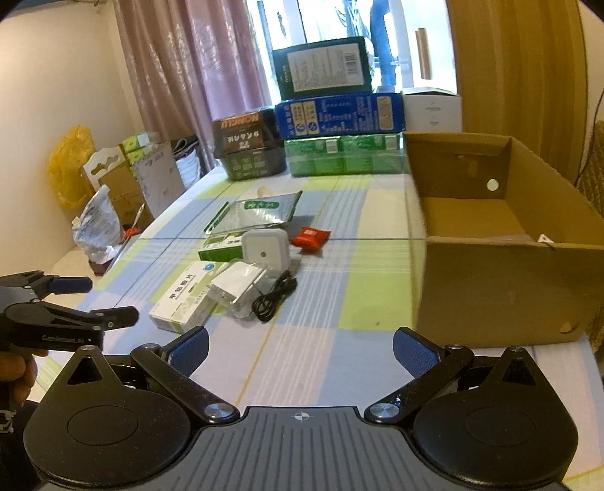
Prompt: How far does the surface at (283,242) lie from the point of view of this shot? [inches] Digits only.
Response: 14.8

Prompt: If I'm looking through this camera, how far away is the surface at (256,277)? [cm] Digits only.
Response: 34.4

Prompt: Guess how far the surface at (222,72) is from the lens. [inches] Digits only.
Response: 55.1

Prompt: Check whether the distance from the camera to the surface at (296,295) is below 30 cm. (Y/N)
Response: N

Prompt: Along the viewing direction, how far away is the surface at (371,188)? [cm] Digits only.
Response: 56.2

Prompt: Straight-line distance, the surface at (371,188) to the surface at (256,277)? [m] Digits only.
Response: 0.342

